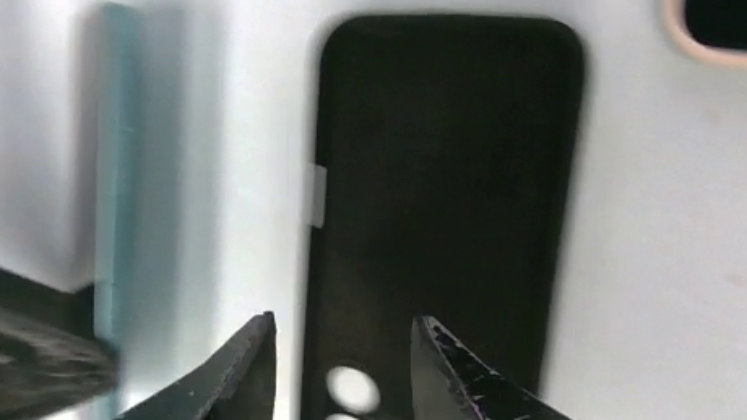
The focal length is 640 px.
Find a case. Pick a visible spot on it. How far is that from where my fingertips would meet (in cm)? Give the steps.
Where the fingertips would meet: pixel (343, 332), depth ≈ 14.9 cm
Case: pixel (447, 192), depth ≈ 18.4 cm
Forward = object depth − fingertip depth = 18.4 − 14.9 = 3.5 cm
Right of the fingertips ≈ 3.0 cm
Down from the fingertips ≈ -3.7 cm
Total distance = √(forward² + right² + down²) = √(3.5² + 3.0² + (-3.7)²) = 5.9 cm
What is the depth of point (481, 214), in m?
0.181
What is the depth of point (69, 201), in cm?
25.2
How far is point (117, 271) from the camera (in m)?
0.187
